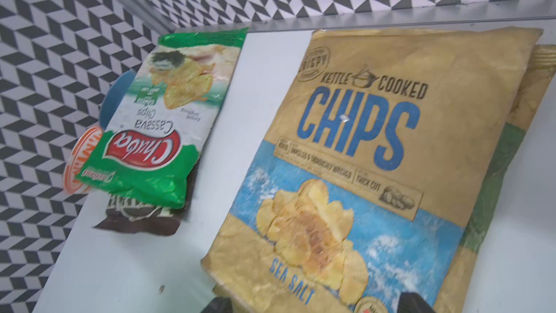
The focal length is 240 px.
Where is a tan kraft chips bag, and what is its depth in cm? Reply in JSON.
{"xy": [347, 219], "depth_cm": 20.3}
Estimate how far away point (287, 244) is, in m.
0.230
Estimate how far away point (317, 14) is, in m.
0.332
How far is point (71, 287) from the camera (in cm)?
42.7
